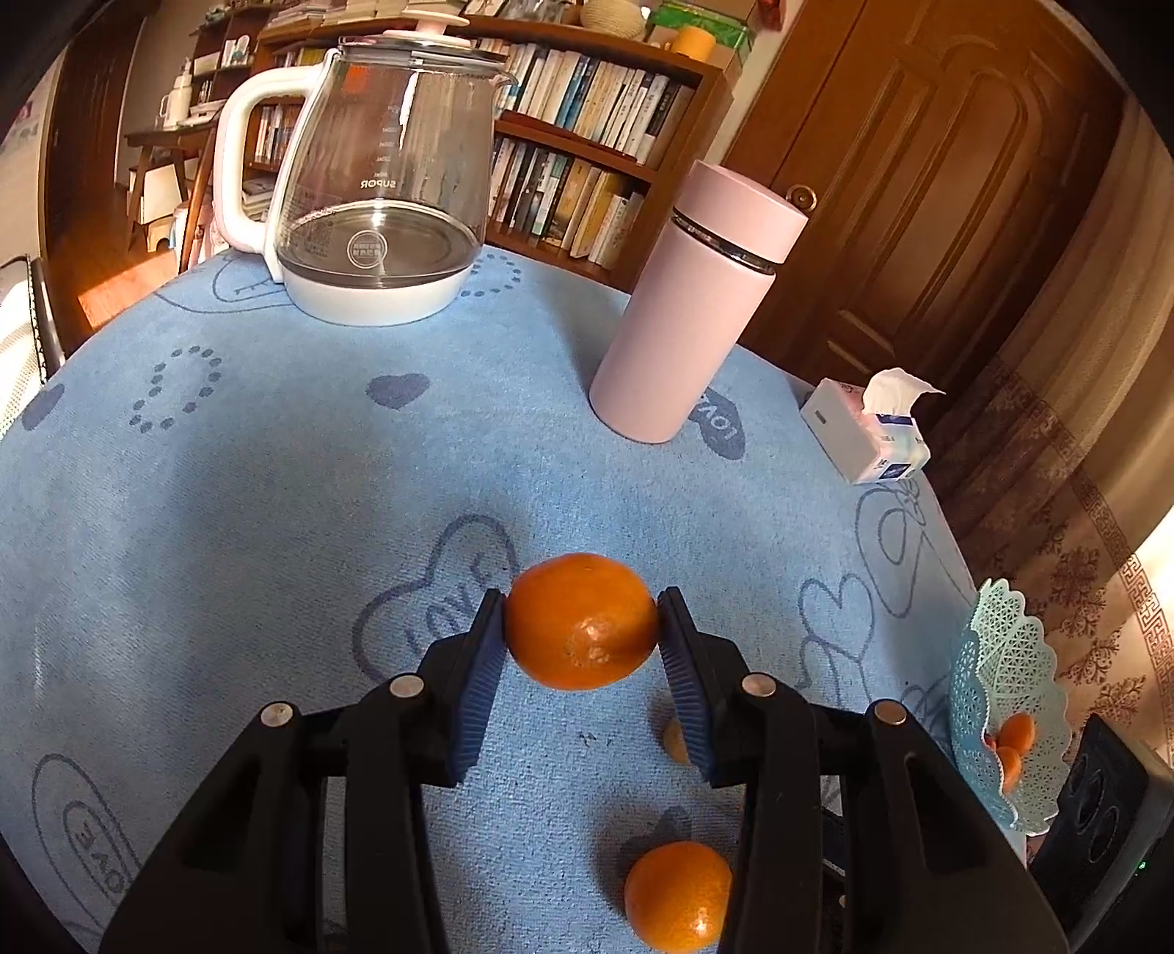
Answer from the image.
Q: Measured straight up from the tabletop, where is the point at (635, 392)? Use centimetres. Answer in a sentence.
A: Measured up from the tabletop, the point at (635, 392) is at 2.5 centimetres.
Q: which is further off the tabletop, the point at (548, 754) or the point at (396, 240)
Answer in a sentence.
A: Of the point at (548, 754) and the point at (396, 240), the point at (396, 240) is higher.
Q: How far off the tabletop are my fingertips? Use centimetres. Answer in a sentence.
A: To bring its tips level with the tabletop, the hand must descend 4.9 centimetres.
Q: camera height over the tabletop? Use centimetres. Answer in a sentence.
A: The camera is 16.3 centimetres above the tabletop.
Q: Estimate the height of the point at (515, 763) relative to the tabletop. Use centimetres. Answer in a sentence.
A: Relative to the tabletop, the height of the point at (515, 763) is 0.0 centimetres.
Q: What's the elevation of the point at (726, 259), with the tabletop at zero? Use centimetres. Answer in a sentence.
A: The point at (726, 259) is 11.9 centimetres above the tabletop.
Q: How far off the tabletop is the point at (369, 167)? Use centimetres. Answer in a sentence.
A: Measured up from the tabletop, the point at (369, 167) is at 9.7 centimetres.
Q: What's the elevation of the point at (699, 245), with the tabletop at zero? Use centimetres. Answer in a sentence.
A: Relative to the tabletop, the height of the point at (699, 245) is 11.8 centimetres.
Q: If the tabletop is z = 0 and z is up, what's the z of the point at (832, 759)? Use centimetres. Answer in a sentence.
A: Relative to the tabletop, the height of the point at (832, 759) is 10.3 centimetres.
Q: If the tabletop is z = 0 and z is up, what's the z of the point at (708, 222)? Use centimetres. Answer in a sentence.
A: The point at (708, 222) is 13.0 centimetres above the tabletop.
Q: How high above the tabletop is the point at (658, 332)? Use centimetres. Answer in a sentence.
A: Measured up from the tabletop, the point at (658, 332) is at 6.5 centimetres.
